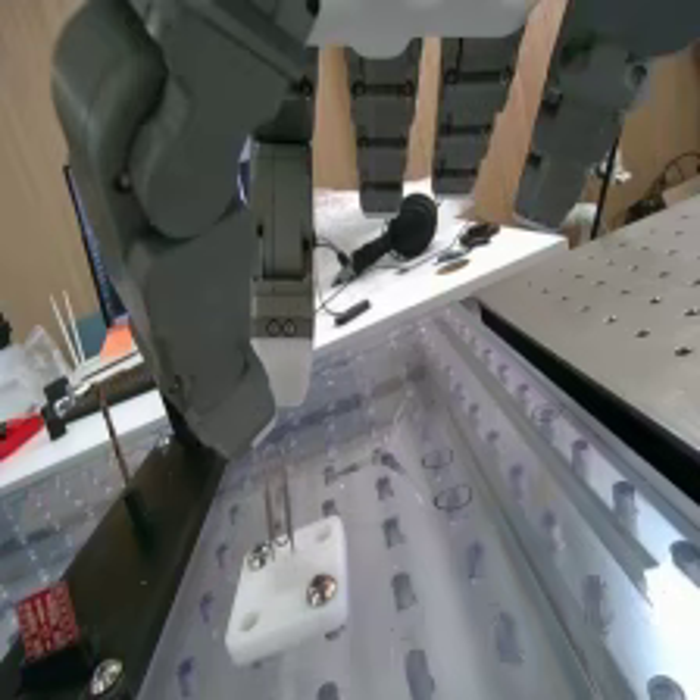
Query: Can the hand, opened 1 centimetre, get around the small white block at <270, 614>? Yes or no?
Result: No
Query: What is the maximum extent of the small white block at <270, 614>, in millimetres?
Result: Best guess, 39 millimetres.
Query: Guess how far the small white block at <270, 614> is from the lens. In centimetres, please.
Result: The camera is 13.7 centimetres from the small white block at <270, 614>.
